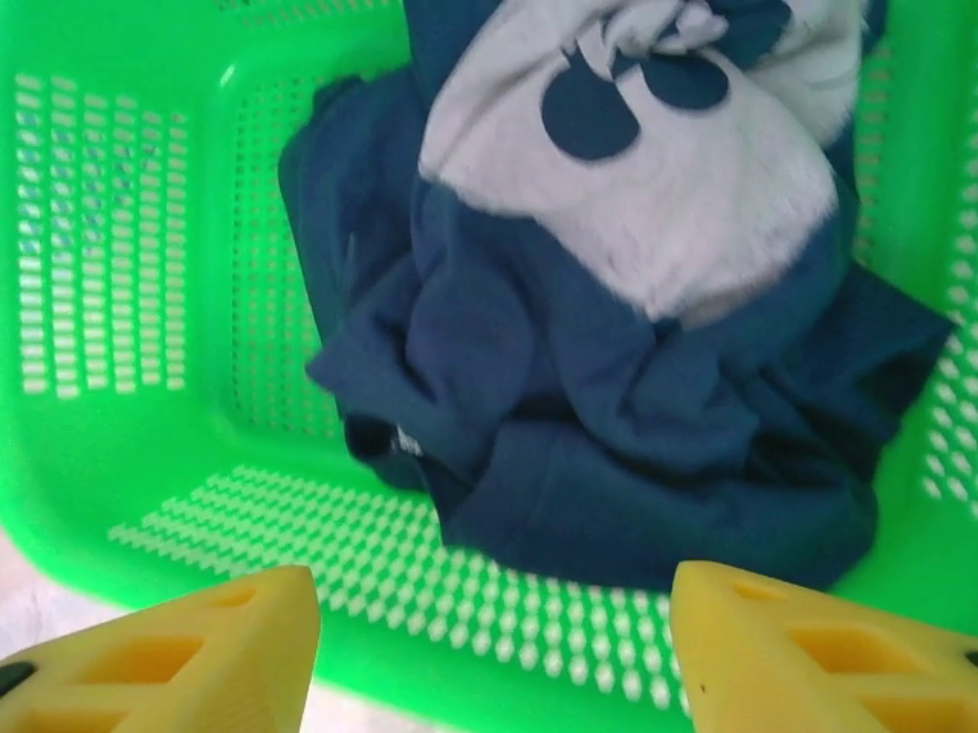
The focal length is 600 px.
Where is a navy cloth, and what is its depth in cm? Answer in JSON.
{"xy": [589, 442], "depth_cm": 19.0}
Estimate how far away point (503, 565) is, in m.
0.20
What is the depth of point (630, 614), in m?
0.18
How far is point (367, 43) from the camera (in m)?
0.26
